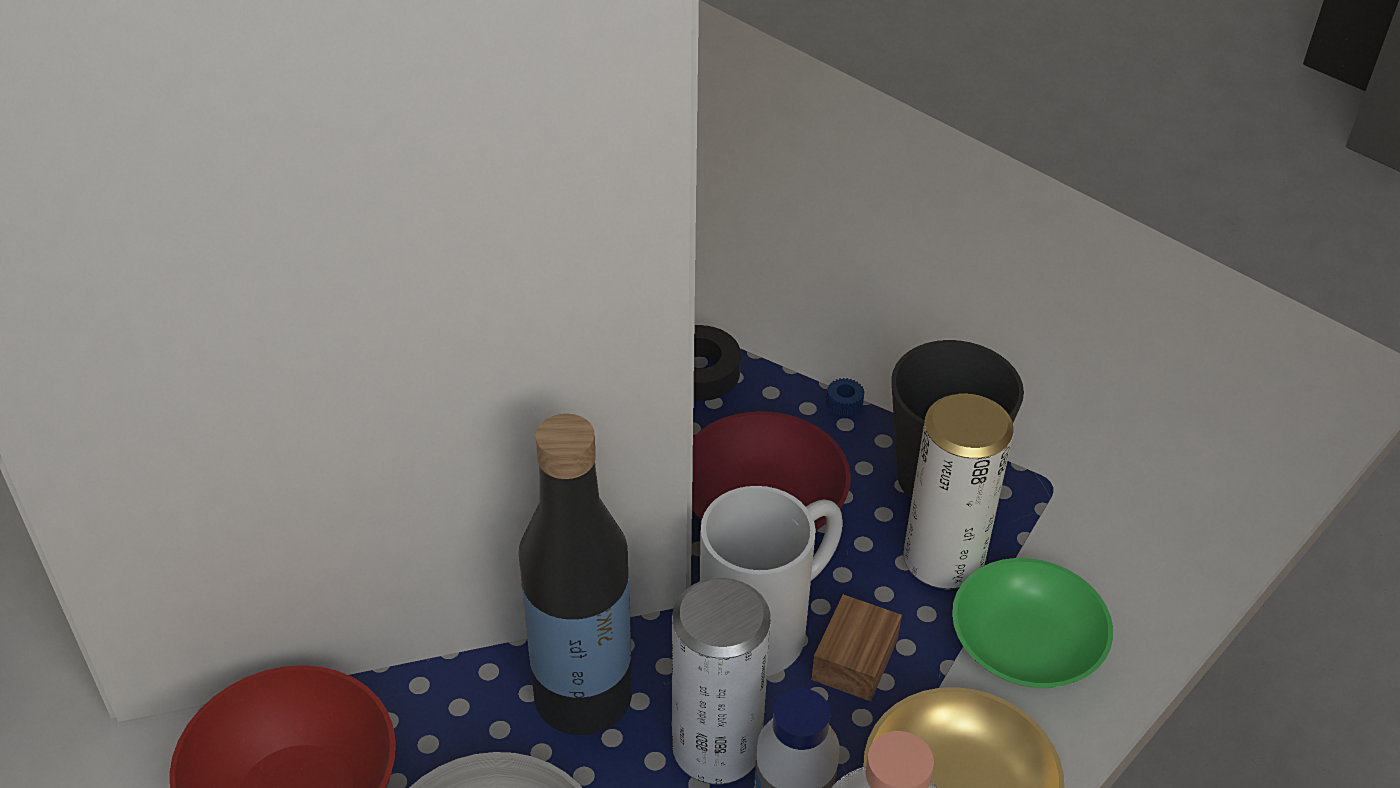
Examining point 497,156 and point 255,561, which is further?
point 255,561

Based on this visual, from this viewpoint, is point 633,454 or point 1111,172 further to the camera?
point 1111,172

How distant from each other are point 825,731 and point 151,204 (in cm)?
42.5

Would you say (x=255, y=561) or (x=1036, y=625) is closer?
(x=255, y=561)

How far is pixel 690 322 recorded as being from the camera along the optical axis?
86.1cm

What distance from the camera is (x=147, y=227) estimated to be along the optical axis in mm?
726

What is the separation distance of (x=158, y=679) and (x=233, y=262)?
1.045ft

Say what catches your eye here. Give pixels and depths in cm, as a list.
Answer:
- can (719, 678): 86.1 cm

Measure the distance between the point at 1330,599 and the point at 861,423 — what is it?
127.9 centimetres

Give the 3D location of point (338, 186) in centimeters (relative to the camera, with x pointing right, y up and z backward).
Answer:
(-16.5, 9.5, -73.8)

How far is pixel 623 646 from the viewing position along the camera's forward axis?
92.7 centimetres

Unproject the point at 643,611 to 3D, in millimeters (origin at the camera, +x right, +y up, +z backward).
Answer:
(-36, -138, -1025)

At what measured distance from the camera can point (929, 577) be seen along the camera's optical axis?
3.399 feet

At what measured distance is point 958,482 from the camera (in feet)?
3.171

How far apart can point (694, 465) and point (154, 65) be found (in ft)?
1.676

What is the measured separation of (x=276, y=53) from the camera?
2.238 feet

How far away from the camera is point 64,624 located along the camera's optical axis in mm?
1018

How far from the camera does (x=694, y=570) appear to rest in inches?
41.45
